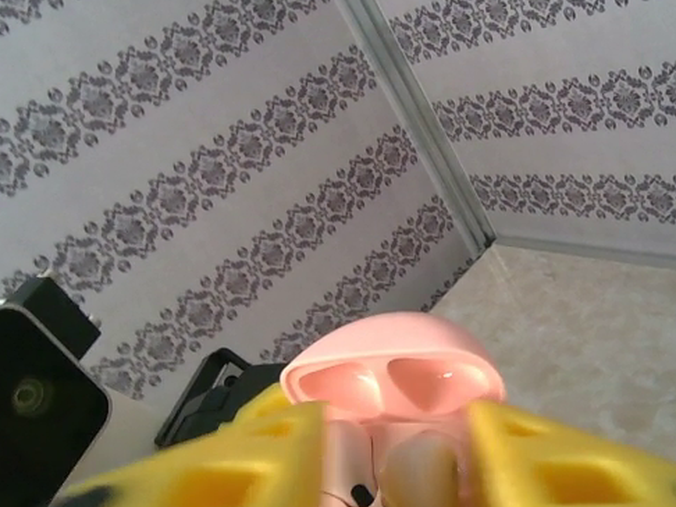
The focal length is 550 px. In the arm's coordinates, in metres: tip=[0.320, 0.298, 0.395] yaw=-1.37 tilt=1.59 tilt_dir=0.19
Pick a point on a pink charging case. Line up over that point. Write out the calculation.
Pink charging case: at (401, 375)
Where the gripper would land: (424, 462)
Error right in the image ≈ 0.001 m
Error up in the image ≈ 0.014 m
Image right, in the arm's axes = (cos(yaw), sin(yaw)) = (cos(-1.37), sin(-1.37)) = (0.199, -0.980)
Image up, in the arm's axes = (-sin(yaw), cos(yaw)) = (0.980, 0.199)
Move = error right × image right + error up × image up = 0.001 × (0.199, -0.980) + 0.014 × (0.980, 0.199) = (0.014, 0.002) m
Target = tip + move = (0.320, 0.298) + (0.014, 0.002) = (0.334, 0.300) m
Length of the move = √(0.014² + 0.002²) = 0.014 m
Lined up before moving (within 0.02 m)? 0.014 < 0.02, so yes
